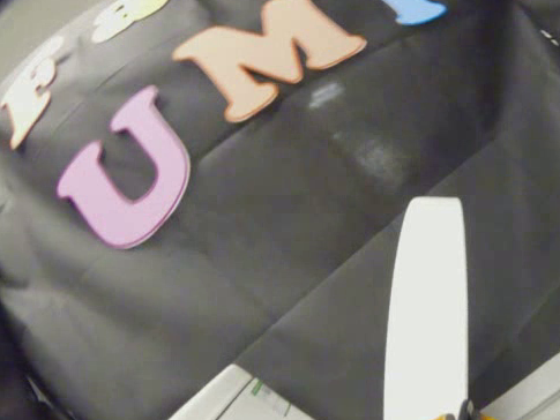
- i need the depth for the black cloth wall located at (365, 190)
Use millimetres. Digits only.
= 744
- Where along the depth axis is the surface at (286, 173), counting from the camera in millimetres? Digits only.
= 760
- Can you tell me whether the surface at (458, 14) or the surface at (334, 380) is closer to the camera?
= surface at (334, 380)
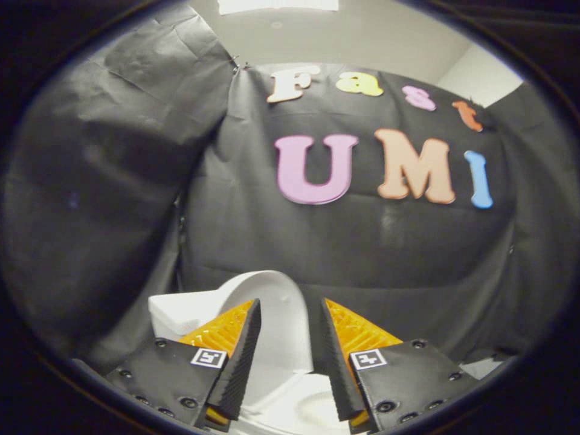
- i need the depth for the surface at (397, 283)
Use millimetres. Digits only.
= 595
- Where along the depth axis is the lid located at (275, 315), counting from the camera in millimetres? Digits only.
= 419
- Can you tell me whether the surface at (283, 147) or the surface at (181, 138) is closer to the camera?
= surface at (181, 138)
